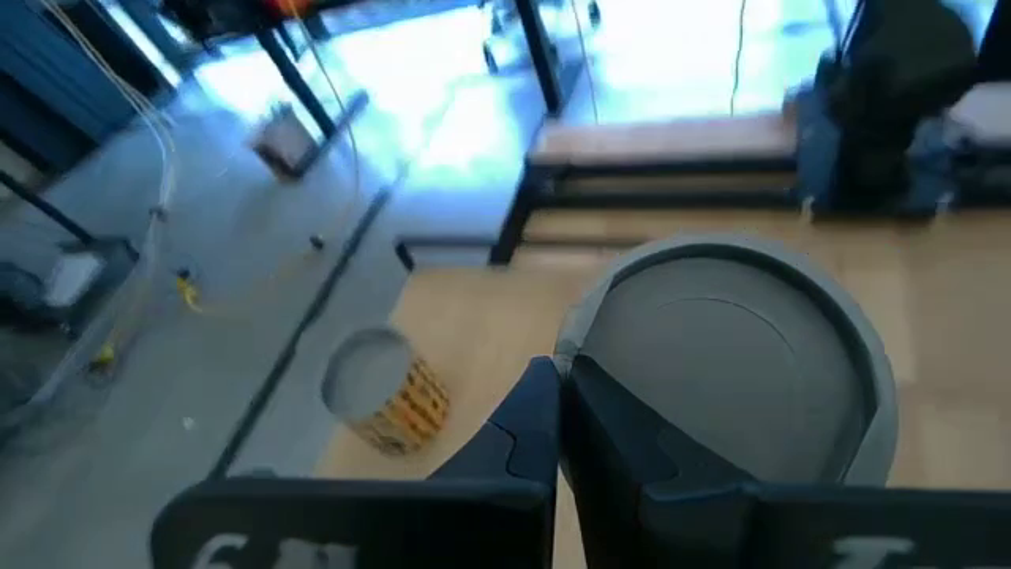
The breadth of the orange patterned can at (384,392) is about 56 mm.
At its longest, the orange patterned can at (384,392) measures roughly 82 mm.
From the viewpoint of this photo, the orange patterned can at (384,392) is 296 mm away.
